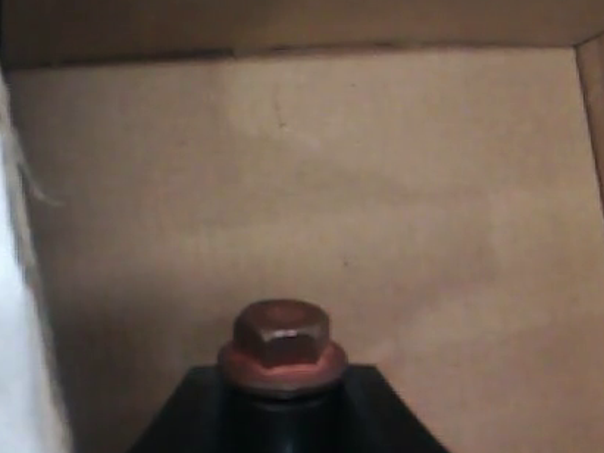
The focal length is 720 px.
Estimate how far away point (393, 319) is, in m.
0.163
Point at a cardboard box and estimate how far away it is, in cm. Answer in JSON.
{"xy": [460, 136], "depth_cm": 17.7}
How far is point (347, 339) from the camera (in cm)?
15.8
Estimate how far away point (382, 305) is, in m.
0.163
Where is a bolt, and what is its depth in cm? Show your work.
Pixel: (281, 353)
Opposite edges: (222, 348), (341, 348)
Apparent size = 341 - 222 = 119 px
True size ~ 1.8 cm
Depth = focal length * true size / apparent size = 720 * 1.8 / 119 = 10.9 cm
